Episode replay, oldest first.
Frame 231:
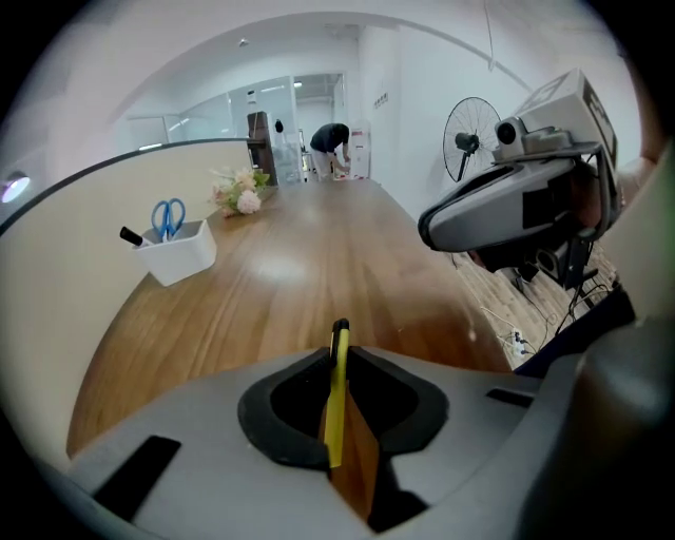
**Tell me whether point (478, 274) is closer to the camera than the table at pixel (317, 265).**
no

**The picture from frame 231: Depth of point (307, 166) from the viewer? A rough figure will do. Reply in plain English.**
Estimated at 3136 mm.

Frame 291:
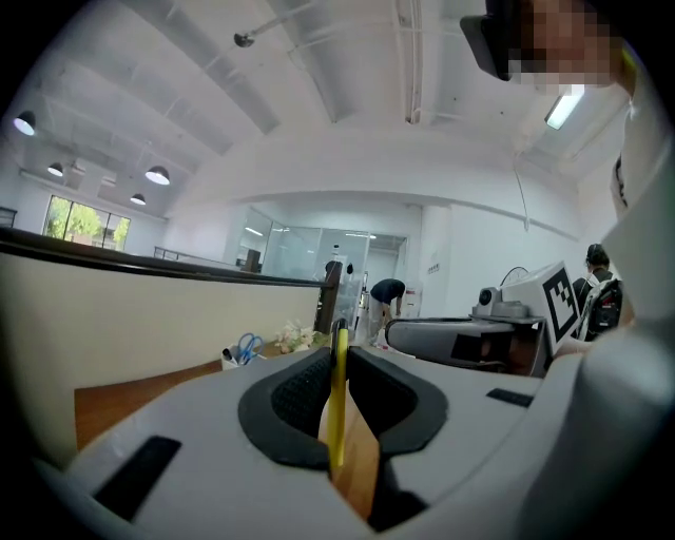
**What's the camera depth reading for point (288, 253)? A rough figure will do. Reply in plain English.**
Close to 4185 mm.

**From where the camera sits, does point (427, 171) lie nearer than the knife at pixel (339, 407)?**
no

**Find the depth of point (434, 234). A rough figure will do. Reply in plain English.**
It's about 2234 mm away.

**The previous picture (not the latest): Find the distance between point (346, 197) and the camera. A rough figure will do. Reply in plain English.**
Point (346, 197) sits about 463 mm away.

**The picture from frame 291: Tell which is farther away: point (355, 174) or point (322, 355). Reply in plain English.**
That would be point (355, 174).

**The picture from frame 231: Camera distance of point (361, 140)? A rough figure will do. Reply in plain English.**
1963 mm, roughly.

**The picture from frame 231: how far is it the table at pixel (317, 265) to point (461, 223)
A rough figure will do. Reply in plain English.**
I'd say 182 mm.

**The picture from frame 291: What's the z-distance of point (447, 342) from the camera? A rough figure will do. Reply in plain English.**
Estimated at 103 mm.

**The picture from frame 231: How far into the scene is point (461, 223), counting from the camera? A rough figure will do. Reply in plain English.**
I'd estimate 70 mm.

